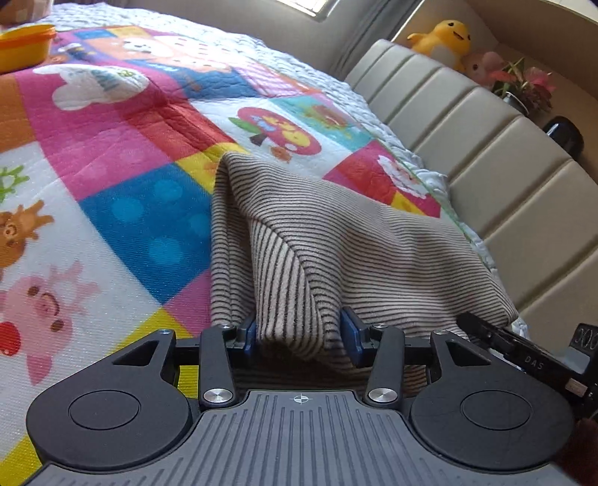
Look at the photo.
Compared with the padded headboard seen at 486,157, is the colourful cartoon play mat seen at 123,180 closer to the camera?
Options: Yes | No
Yes

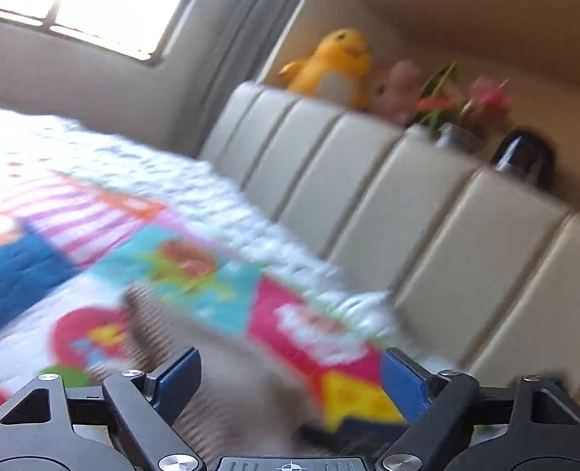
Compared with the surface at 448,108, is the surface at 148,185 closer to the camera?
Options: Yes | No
Yes

